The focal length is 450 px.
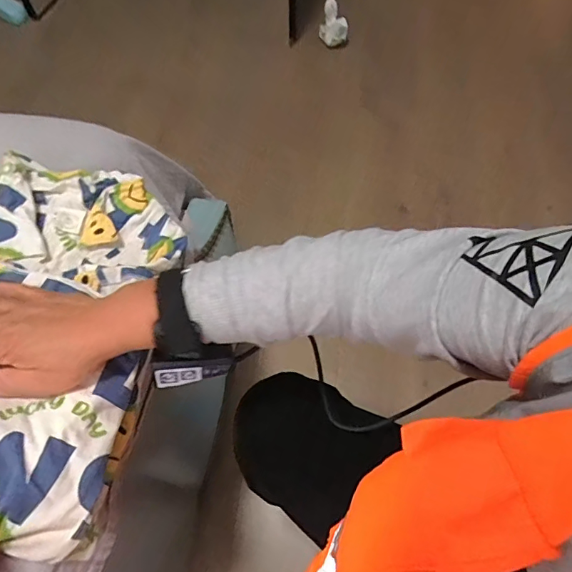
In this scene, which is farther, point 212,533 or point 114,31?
point 114,31

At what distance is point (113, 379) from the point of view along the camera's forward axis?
0.37 m

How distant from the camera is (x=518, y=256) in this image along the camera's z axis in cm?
23.2

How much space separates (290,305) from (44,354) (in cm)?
18.6

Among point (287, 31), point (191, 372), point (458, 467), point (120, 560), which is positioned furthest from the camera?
point (287, 31)

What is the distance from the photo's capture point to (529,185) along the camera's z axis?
1.25m

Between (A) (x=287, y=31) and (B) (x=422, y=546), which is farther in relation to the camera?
(A) (x=287, y=31)

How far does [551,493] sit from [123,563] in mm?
786

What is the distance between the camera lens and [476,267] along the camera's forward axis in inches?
9.89

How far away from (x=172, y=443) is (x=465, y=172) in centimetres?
103.3

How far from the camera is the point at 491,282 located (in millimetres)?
235

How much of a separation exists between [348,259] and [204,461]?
18.45 inches

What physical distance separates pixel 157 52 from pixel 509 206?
1.37 m

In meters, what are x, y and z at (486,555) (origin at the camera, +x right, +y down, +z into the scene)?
(0.086, 0.115, 0.192)

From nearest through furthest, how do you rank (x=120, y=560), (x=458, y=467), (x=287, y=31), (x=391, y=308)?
(x=458, y=467) → (x=391, y=308) → (x=120, y=560) → (x=287, y=31)

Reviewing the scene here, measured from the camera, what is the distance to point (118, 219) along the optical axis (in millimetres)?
484

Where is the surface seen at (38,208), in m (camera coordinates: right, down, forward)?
(-0.253, -0.079, 0.462)

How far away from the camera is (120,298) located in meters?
0.36

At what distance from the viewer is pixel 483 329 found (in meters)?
0.24

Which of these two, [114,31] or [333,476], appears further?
[114,31]

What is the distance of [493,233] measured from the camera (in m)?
0.27

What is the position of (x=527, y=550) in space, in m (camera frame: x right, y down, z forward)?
(0.097, 0.106, 0.180)

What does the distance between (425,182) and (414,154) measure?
108 mm
